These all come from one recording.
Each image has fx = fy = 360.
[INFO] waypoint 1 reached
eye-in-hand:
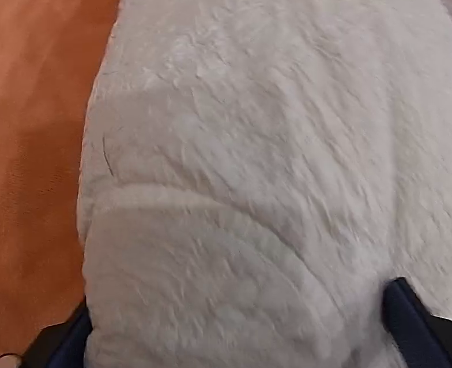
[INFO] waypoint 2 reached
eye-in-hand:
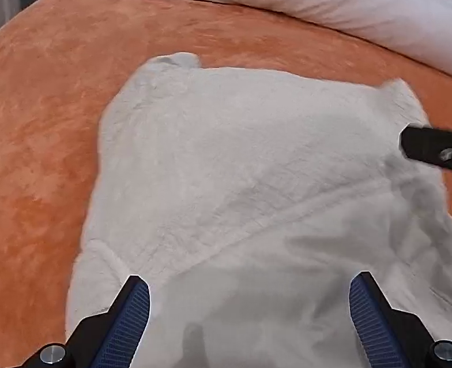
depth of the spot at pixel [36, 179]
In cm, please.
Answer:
~34.6 cm
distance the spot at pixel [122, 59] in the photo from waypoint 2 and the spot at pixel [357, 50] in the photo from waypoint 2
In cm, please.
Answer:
~51.3 cm
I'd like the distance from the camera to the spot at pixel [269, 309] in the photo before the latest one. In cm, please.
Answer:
~8.5 cm
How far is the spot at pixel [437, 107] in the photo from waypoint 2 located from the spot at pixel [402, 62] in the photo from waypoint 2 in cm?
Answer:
~19.5 cm
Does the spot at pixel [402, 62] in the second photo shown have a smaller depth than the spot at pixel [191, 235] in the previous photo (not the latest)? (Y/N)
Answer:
N
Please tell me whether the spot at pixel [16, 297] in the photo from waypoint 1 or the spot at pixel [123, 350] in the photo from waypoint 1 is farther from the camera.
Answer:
The spot at pixel [16, 297] in the photo from waypoint 1
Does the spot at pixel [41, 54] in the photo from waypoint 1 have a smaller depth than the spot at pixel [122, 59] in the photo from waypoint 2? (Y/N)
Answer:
Y
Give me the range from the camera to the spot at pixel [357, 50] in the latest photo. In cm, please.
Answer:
~73.2 cm
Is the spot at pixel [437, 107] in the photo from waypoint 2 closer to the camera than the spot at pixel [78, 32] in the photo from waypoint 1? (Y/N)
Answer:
N
